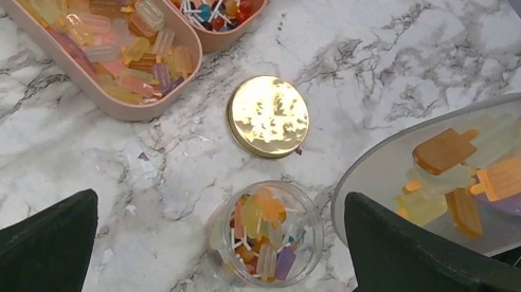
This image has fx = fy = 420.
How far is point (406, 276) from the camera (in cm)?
9.4
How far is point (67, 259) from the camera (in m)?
0.122
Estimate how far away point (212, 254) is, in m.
0.359
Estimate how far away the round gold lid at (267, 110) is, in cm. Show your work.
Real size: about 8.3 cm
Edges: (267, 76), (267, 157)
Size in the image = 157 - 76 = 81 px
Distance from the camera = focal length * real size / size in the image = 420 * 8.3 / 81 = 43.0 cm
